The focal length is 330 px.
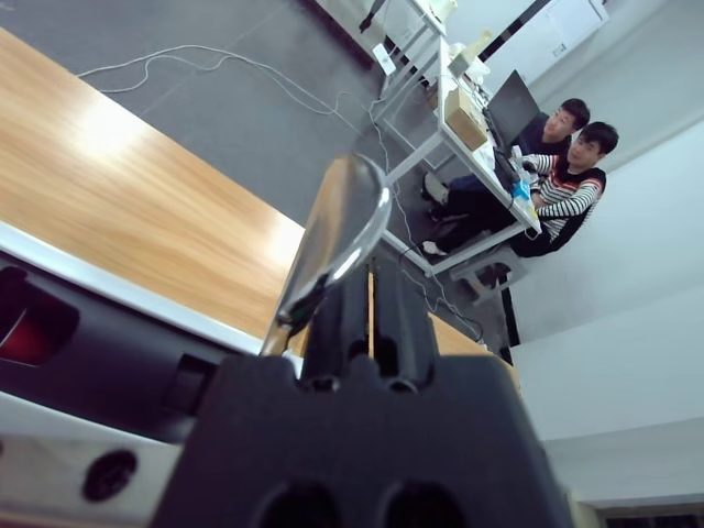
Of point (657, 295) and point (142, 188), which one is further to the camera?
point (657, 295)

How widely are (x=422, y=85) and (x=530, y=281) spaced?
2421mm

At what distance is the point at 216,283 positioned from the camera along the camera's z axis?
0.42 m

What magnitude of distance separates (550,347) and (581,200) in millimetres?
1045

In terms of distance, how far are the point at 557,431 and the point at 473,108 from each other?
1932 millimetres

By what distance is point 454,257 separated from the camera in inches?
83.98

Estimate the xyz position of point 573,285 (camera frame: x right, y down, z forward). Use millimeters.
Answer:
(1651, 48, 2537)

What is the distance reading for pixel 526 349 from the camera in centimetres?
244.3

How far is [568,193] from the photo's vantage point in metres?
1.93

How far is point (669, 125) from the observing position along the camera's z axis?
2.51 m

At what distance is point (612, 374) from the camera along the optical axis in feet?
6.34

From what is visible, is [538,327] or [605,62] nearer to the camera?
[538,327]

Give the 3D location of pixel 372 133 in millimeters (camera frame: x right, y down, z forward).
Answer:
(87, -1162, 2605)

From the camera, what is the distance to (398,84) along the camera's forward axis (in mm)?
3123

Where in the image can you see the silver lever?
(342, 226)

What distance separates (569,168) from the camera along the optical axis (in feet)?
6.45

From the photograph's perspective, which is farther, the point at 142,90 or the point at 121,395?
the point at 142,90

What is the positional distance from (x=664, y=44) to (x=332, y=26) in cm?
308.0
